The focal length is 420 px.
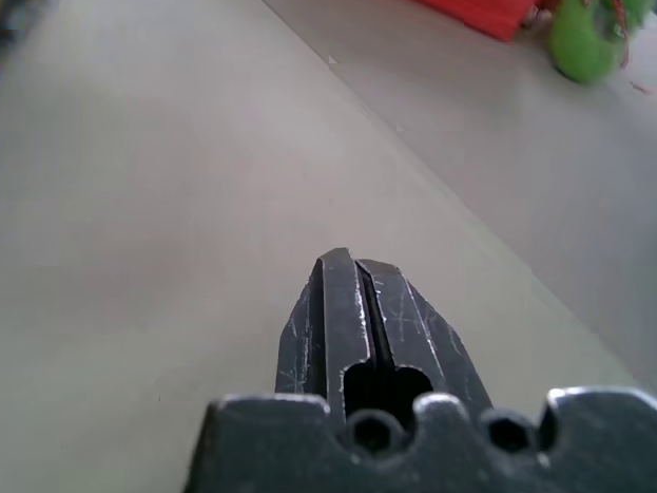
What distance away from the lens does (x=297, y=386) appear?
0.201 feet

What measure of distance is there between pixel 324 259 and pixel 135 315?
0.055 metres

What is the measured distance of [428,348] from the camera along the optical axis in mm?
66

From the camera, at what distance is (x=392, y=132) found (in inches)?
6.87

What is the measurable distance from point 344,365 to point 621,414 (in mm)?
37

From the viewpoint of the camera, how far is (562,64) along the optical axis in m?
0.259

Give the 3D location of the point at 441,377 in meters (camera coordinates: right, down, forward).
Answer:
(0.017, 0.019, 0.061)

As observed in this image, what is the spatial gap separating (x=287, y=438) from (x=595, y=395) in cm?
4.3

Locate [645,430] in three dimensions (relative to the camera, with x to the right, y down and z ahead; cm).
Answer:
(4.0, 2.3, 5.2)

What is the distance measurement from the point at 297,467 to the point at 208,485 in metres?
0.011

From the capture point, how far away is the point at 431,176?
0.167m

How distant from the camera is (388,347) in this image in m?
0.065

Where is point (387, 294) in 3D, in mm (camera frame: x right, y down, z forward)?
(11, 9, 75)

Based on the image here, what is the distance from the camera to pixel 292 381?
62 millimetres

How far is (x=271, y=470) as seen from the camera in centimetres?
5.1

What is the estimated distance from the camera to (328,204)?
0.154 meters

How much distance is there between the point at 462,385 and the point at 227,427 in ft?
0.110
